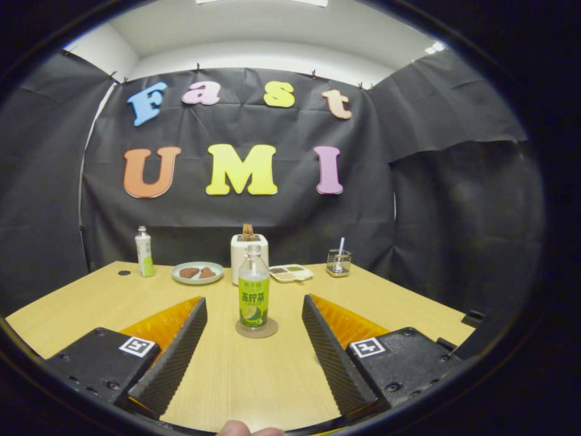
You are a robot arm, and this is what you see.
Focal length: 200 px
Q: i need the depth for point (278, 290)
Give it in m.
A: 0.572 metres
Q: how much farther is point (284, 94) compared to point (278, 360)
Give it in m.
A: 0.704 metres
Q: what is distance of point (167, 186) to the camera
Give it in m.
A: 0.754 metres
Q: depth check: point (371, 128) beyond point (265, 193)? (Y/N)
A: Y
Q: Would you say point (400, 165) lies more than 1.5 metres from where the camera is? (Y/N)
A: N
